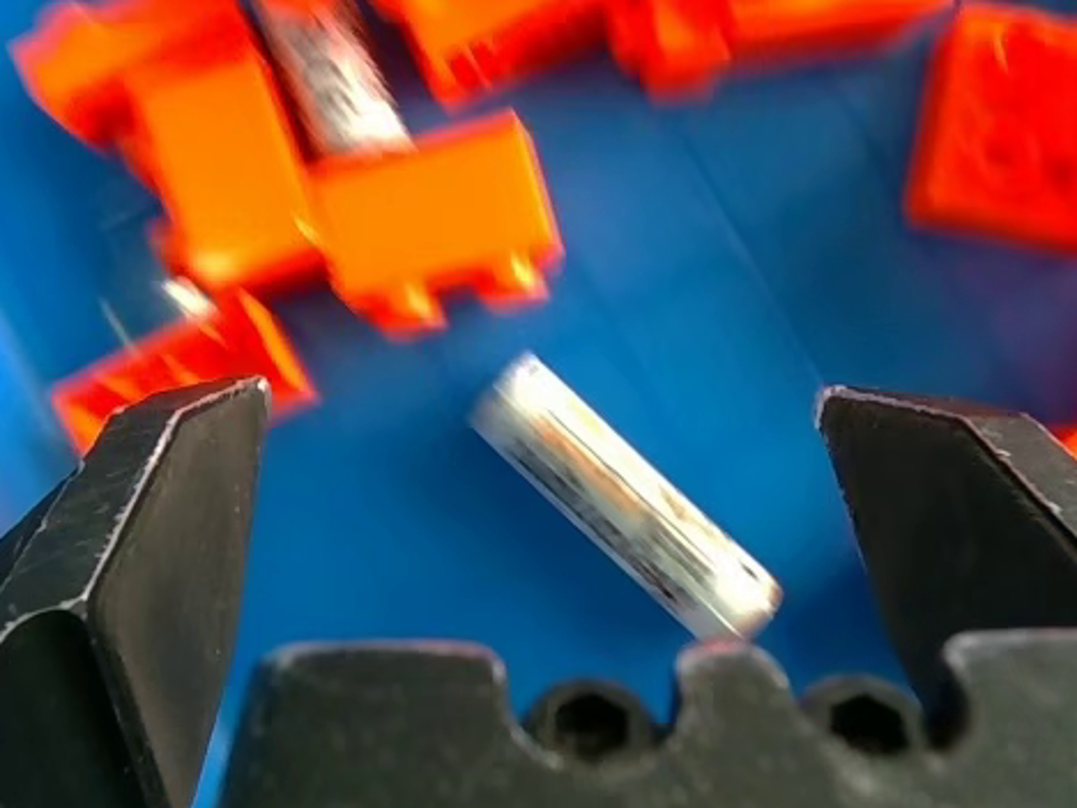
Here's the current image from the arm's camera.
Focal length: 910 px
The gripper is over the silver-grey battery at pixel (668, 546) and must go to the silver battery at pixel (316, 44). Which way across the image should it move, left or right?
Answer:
left
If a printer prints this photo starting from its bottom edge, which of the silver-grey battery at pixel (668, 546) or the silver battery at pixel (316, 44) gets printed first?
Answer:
the silver-grey battery
